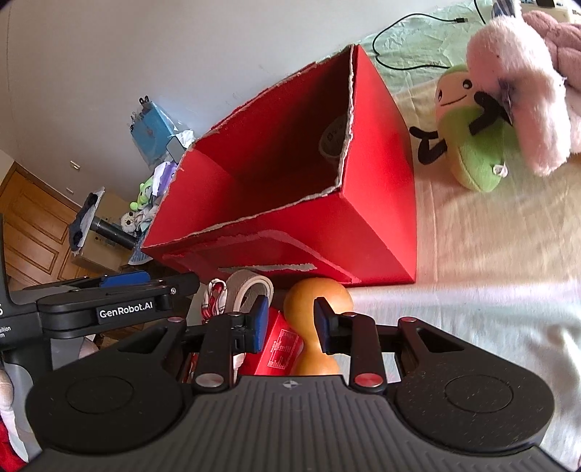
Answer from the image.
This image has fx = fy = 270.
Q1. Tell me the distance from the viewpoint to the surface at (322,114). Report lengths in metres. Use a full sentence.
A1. In this image, the depth of the surface at (322,114) is roughly 0.302 m.

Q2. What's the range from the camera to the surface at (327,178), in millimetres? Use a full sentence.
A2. The surface at (327,178) is at a depth of 348 mm.

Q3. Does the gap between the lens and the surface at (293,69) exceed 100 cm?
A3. no

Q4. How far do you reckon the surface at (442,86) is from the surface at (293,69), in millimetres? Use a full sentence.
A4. A string stretched from the surface at (442,86) to the surface at (293,69) would measure 571 mm.

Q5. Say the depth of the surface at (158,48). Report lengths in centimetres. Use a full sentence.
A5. The range from the camera to the surface at (158,48) is 62.0 cm.

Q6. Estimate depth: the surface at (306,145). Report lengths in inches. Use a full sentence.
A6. The estimated depth of the surface at (306,145) from the camera is 13.9 in.

